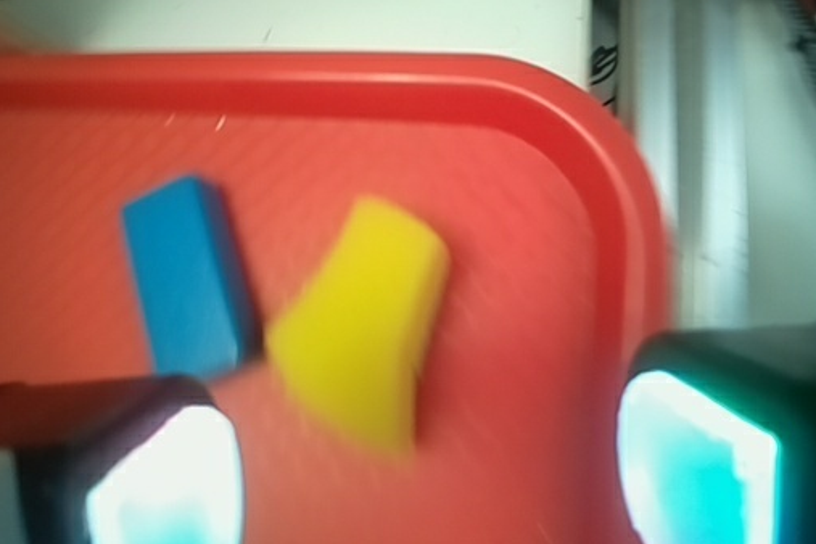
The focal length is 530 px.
Query: Which way, right or left, should you tell someone standing behind the camera and facing the same way to turn so the blue rectangular block at x=190, y=279 is straight ahead?
Result: left
Query: Cropping away the half of the image with the blue rectangular block at x=190, y=279, which half would be kept, left or right?
Result: right
